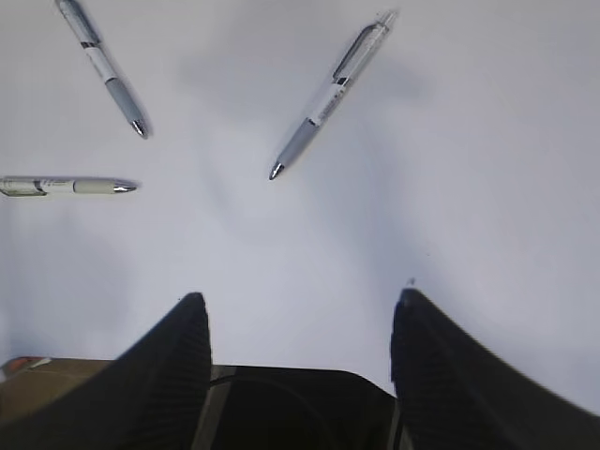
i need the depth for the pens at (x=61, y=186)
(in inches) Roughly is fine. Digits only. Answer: 16
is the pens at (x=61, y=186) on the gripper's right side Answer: No
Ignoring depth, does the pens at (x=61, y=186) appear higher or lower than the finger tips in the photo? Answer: Higher
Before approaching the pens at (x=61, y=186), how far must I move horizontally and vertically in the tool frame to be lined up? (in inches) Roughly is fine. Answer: left: 8 and down: 3
